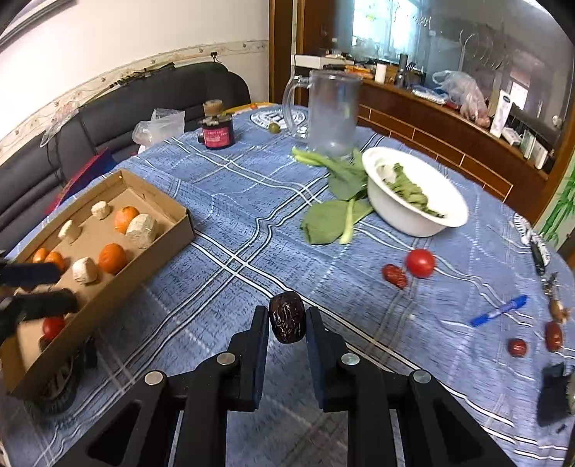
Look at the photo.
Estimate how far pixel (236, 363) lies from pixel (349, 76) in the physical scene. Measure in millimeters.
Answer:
About 373 mm apart.
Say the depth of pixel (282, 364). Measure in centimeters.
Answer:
Looks like 16.1 cm.
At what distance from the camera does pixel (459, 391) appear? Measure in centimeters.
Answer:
Roughly 13.3 cm from the viewpoint.
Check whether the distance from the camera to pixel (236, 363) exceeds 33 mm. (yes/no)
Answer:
yes
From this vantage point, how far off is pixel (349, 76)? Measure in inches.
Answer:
11.4 in.
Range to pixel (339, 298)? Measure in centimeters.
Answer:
20.3 cm or so.
